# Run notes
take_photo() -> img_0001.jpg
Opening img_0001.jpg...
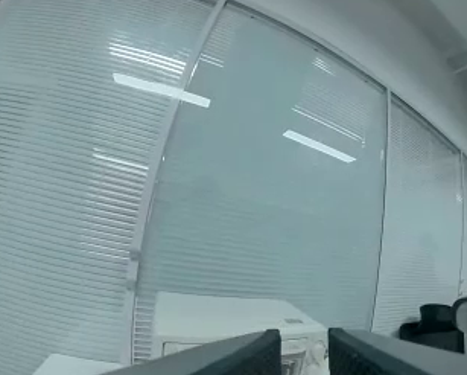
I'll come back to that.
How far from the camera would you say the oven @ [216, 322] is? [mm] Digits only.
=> 456
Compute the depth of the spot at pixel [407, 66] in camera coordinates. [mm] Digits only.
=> 1354
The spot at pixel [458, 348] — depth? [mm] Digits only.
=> 703
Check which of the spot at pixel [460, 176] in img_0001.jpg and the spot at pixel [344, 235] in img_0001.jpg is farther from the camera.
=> spot at pixel [460, 176] in img_0001.jpg
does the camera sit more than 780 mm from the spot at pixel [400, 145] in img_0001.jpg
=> yes
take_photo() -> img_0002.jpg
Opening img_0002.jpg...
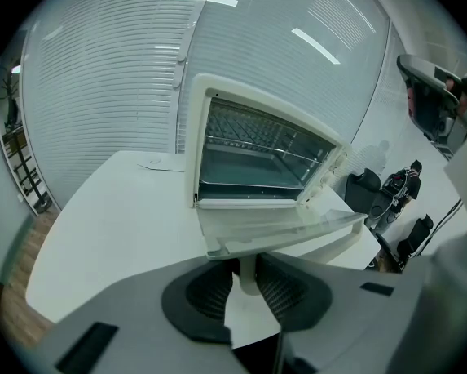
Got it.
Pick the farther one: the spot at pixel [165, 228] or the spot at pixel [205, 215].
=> spot at pixel [205, 215]
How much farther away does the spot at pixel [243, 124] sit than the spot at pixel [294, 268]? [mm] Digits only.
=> 337
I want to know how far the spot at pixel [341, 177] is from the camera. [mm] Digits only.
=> 832
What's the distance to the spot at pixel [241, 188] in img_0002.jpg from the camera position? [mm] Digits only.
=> 343
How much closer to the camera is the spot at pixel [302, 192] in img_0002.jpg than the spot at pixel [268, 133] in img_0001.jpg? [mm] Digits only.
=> 565
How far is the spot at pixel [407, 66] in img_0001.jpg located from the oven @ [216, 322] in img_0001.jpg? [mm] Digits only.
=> 2033
